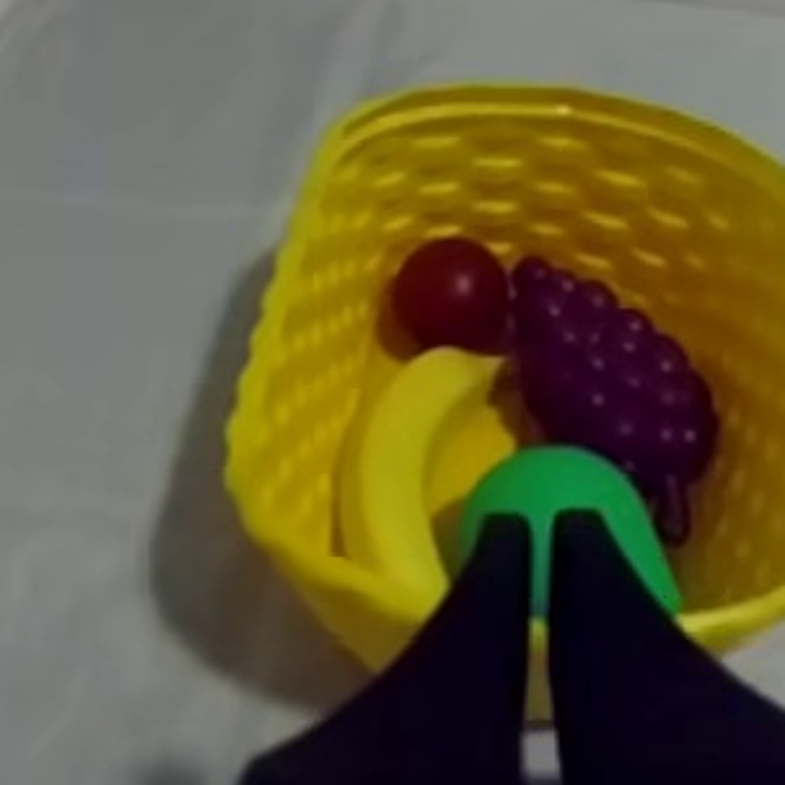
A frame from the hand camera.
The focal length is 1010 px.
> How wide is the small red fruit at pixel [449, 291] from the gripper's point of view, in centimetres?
Maybe 5.1 cm.
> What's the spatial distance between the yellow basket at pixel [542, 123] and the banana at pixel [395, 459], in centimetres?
Around 15.0 cm, point to point.
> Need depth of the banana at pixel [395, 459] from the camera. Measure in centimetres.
About 36.8 cm.
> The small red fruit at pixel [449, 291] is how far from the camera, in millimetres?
I'd say 418 mm.
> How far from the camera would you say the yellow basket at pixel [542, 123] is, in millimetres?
The yellow basket at pixel [542, 123] sits about 411 mm away.
